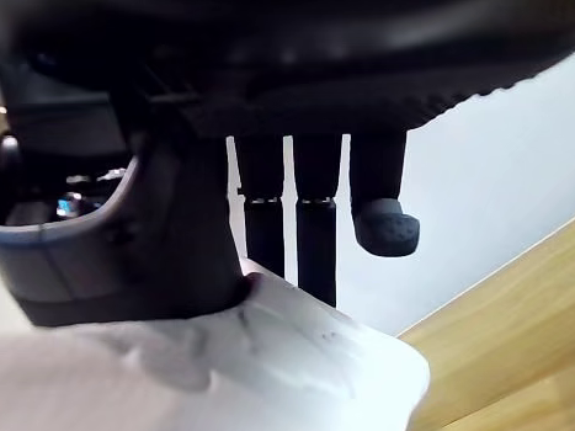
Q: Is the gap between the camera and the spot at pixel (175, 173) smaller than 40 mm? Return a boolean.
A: false
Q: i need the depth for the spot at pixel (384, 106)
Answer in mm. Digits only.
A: 71
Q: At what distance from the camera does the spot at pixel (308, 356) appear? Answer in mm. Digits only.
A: 90
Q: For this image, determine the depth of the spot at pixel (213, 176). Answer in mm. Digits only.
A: 74
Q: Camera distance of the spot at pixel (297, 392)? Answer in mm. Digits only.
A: 83
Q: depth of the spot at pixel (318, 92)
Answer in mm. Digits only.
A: 64
